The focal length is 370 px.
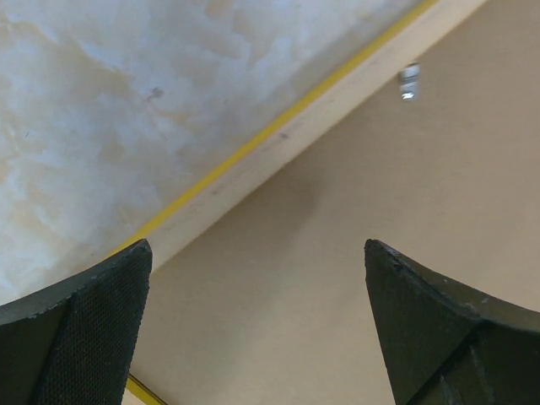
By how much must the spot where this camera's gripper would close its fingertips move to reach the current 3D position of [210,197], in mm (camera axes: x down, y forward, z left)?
(-22, 26, 24)

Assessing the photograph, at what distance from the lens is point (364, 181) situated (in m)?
0.193

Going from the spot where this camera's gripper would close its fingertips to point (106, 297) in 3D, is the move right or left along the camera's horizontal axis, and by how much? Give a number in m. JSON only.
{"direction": "left", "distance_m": 0.042}

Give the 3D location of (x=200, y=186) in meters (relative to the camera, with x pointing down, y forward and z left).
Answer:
(-0.007, 0.173, 0.033)

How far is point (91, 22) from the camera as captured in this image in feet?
0.480

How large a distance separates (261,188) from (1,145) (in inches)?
4.52

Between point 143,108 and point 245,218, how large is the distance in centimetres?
7.0

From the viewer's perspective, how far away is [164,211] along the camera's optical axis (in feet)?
0.563

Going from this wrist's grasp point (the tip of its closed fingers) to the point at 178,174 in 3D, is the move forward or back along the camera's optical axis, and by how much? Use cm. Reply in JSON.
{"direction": "forward", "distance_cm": 2.0}

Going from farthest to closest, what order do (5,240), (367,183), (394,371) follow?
(367,183)
(5,240)
(394,371)

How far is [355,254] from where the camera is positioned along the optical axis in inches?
7.94

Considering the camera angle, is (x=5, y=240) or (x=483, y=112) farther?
(x=483, y=112)

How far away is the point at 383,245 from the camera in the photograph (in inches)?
5.37

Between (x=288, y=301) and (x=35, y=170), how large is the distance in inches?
5.46

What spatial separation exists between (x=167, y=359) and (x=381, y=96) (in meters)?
0.175

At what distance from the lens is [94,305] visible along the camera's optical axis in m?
0.095

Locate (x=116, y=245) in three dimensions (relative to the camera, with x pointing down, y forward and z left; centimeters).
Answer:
(2.0, 17.0, 7.3)

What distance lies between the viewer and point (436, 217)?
208mm

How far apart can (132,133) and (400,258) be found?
0.122 metres

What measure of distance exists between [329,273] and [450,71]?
12.3 centimetres

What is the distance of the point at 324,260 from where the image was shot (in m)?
0.198

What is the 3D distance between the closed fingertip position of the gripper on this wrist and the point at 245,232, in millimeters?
36

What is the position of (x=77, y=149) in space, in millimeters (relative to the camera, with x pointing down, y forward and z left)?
(-23, 156, 85)

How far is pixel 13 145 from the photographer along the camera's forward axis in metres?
0.150

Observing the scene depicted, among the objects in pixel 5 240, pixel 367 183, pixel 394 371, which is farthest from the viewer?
pixel 367 183

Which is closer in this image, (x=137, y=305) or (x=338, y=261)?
(x=137, y=305)

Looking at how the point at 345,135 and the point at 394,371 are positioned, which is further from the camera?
the point at 345,135
